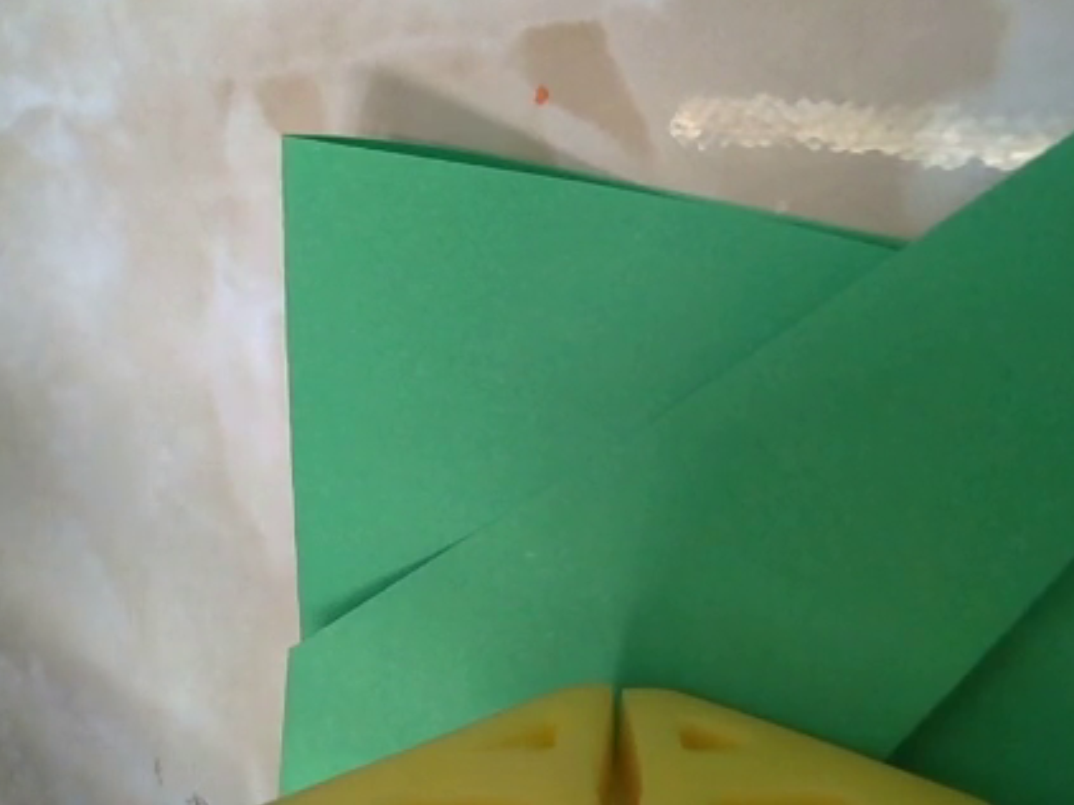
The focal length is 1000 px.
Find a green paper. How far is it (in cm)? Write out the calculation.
Position in the image: (785, 552)
Opposite edges: (665, 415), (886, 749)
Size in the image = √((886 - 665)² + (749 - 415)²) = 400 px
Real size ≈ 3.0 cm
Depth = focal length × real size / size in the image = 1000 × 3.0 / 400 = 7.5 cm
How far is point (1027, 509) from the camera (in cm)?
6.5
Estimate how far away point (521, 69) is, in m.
0.086
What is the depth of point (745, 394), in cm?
7.5
